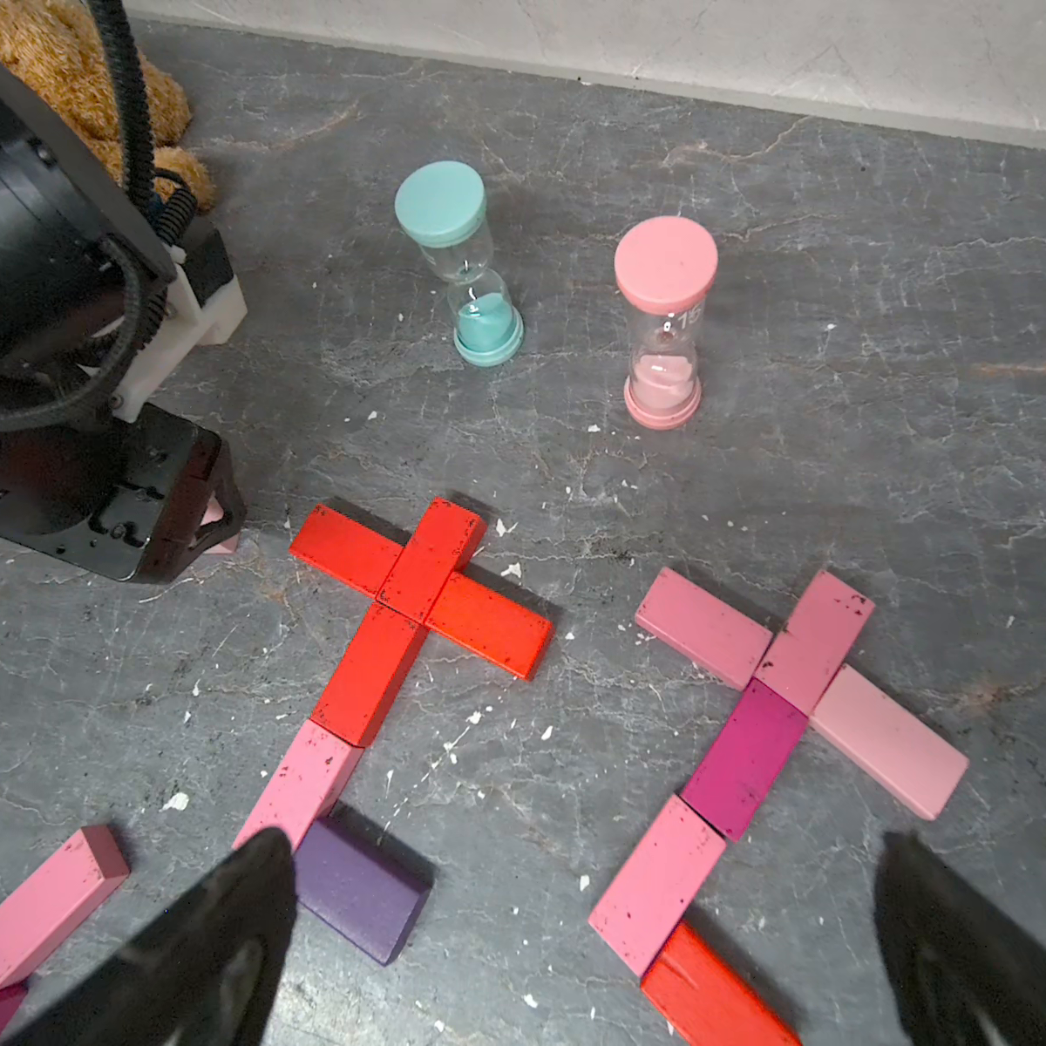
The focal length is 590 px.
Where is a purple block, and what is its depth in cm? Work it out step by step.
Position in the image: (754, 746)
Endpoints: (707, 821), (783, 698)
Apparent size = √((783 - 707)² + (821 - 698)²) = 145 px
Actual size ≈ 6.0 cm
Depth = focal length × actual size / apparent size = 590 × 6.0 / 145 = 24.4 cm
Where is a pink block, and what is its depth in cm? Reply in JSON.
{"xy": [661, 877], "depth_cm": 24.6}
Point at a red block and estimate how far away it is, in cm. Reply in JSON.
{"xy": [445, 539], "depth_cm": 30.8}
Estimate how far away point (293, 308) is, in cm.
39.6
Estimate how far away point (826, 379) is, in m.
0.333
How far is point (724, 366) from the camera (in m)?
0.343
